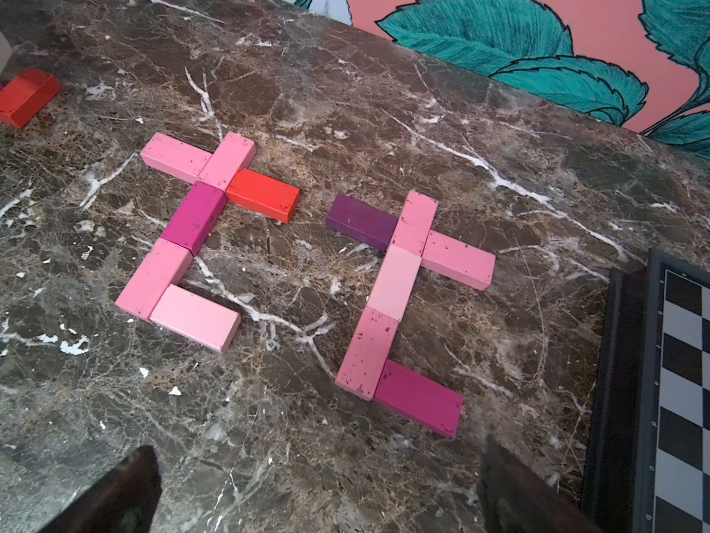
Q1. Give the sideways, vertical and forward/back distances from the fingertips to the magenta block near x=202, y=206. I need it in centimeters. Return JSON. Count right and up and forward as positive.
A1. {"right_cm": -10.2, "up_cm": 1.4, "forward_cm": 21.2}

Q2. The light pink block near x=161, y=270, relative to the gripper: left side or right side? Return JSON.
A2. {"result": "left"}

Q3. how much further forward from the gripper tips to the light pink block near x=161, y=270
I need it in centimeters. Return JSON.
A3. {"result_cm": 16.6}

